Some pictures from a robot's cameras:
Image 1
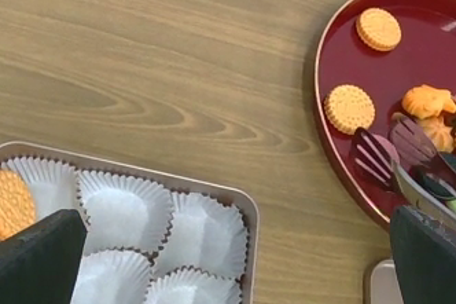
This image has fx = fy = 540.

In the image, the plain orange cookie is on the right.
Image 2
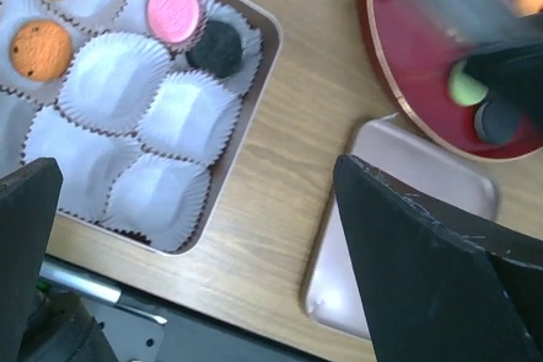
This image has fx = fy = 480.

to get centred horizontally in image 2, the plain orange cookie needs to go right.
